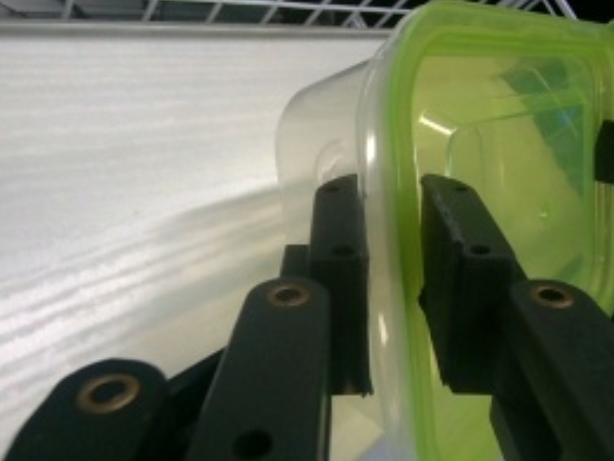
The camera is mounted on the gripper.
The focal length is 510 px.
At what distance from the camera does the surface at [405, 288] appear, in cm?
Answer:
About 10.8 centimetres.
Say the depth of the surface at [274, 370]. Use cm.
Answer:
About 6.3 centimetres.
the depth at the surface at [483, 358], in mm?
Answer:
About 86 millimetres.
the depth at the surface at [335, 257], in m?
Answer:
About 0.084 metres.
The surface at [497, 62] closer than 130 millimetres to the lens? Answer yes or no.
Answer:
No.
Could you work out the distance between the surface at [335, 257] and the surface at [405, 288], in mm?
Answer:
About 30 millimetres.
